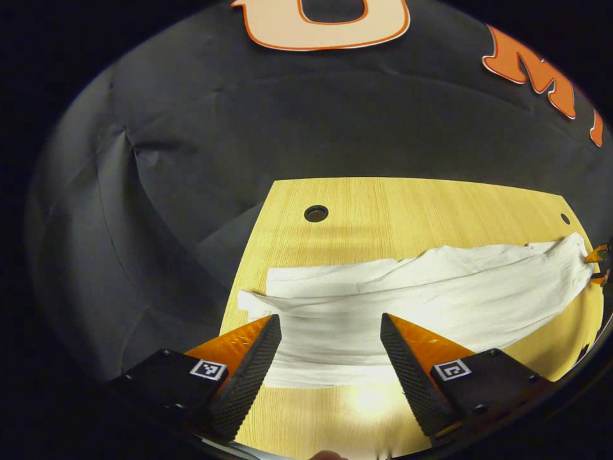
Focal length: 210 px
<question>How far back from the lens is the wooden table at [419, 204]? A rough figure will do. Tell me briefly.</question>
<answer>The depth is 44 centimetres.</answer>
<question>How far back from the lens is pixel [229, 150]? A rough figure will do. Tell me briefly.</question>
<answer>The depth is 43 centimetres.</answer>
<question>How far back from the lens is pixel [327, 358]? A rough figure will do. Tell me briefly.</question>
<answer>The depth is 24 centimetres.</answer>
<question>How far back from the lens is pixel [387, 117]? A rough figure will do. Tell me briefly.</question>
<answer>The depth is 35 centimetres.</answer>
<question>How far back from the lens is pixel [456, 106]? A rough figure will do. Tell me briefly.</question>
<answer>The depth is 26 centimetres.</answer>
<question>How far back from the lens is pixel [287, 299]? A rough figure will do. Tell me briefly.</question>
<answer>The depth is 32 centimetres.</answer>
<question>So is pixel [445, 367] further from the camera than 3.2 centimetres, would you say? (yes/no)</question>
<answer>yes</answer>
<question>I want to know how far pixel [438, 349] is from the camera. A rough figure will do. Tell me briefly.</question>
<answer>About 7 centimetres.</answer>
